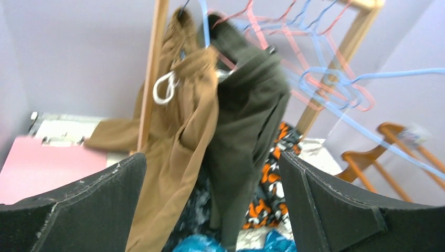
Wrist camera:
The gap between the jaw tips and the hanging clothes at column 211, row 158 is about 37cm.
